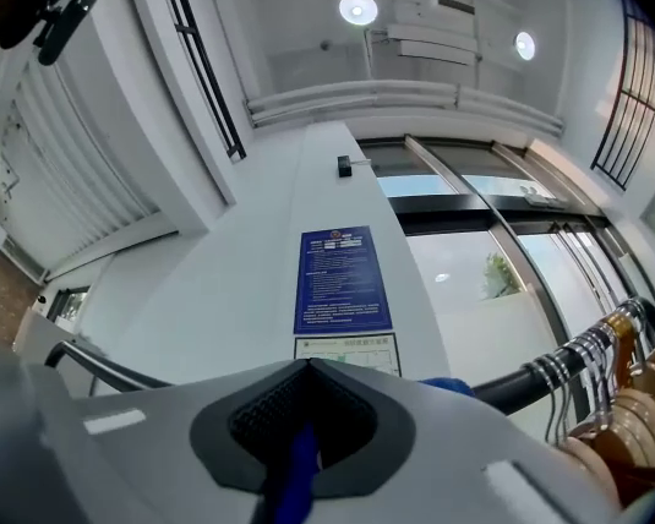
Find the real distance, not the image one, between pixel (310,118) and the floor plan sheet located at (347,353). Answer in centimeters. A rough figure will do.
Around 306 cm, point to point.
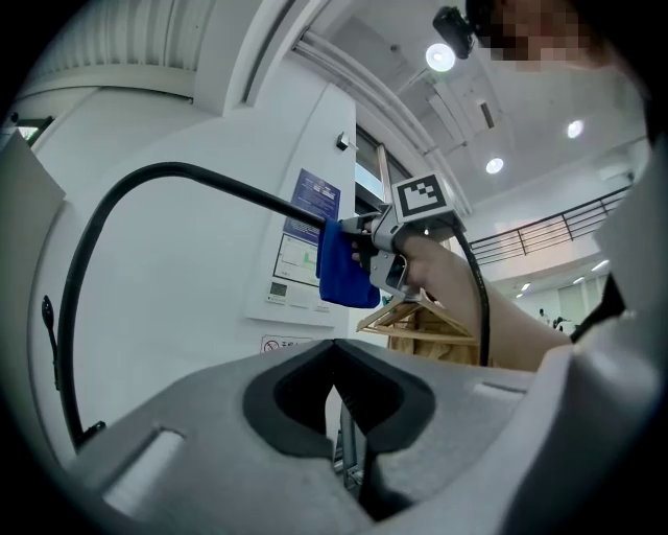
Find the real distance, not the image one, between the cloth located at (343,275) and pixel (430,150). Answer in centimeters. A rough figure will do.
Around 409 cm, point to point.
